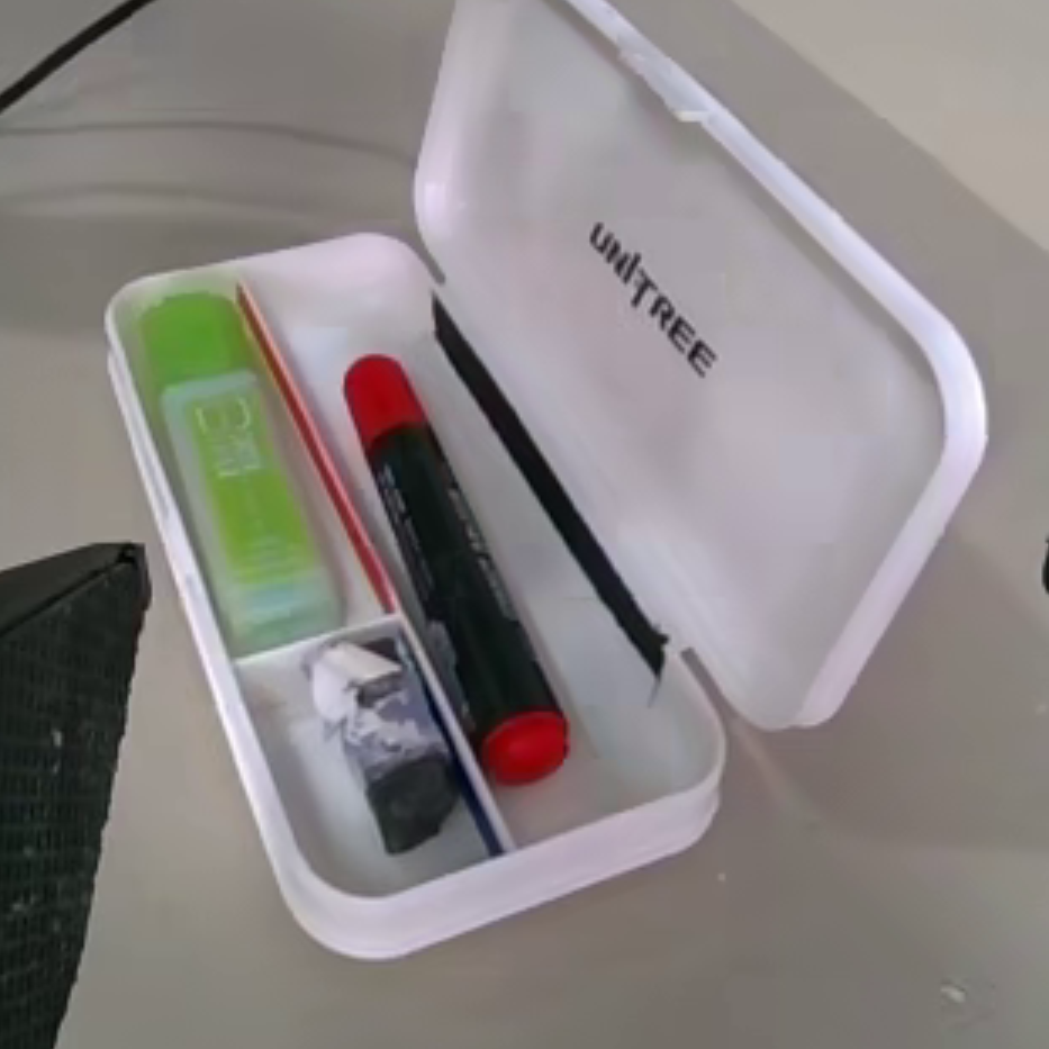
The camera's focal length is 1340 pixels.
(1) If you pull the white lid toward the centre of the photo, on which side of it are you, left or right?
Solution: left
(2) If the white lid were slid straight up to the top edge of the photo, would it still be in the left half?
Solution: no
